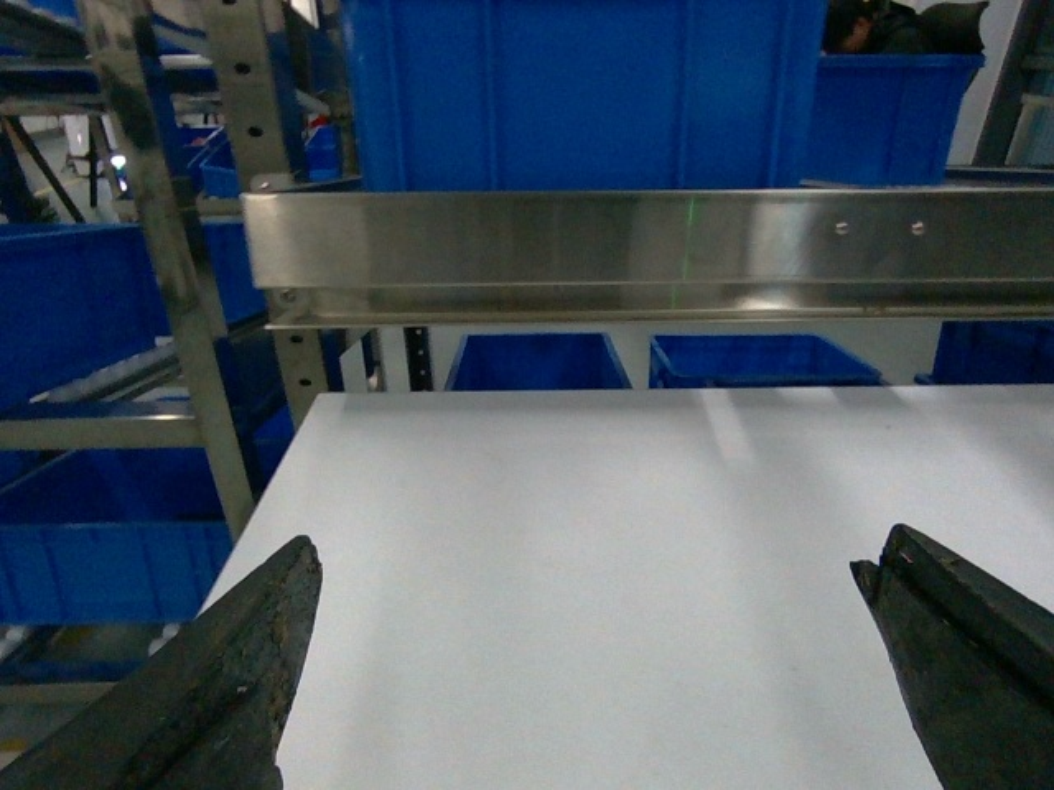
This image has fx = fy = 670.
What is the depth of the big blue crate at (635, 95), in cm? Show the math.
True size ≈ 32.5 cm
Endpoints: (354, 95), (811, 95)
Size in pixels = 811 - 354 = 457 px
Distance from the camera = focal length * true size / size in pixels = 670 * 32.5 / 457 = 47.6 cm
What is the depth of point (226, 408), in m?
0.686
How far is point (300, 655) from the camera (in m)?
0.093
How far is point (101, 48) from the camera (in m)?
0.524
